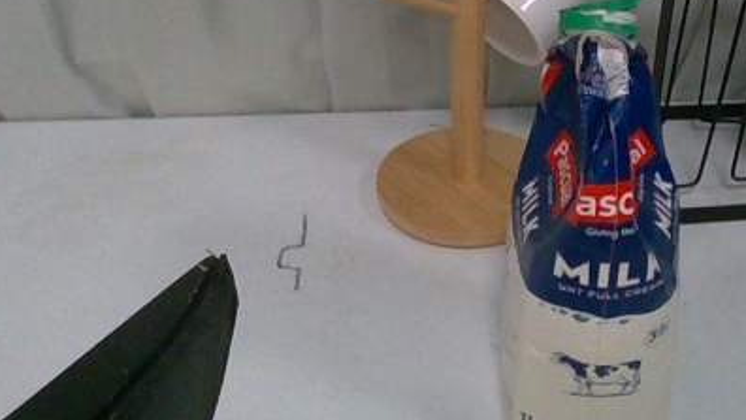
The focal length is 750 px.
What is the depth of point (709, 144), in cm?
52.5
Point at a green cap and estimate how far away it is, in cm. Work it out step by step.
Position in the image: (613, 14)
Endpoints: (560, 16), (635, 16)
Span in pixels = 635 - 560 = 75 px
Actual span ≈ 2.8 cm
Depth = focal length · actual span / span in pixels = 750 · 2.8 / 75 = 28.0 cm
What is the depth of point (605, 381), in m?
0.308
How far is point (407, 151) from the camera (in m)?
0.547
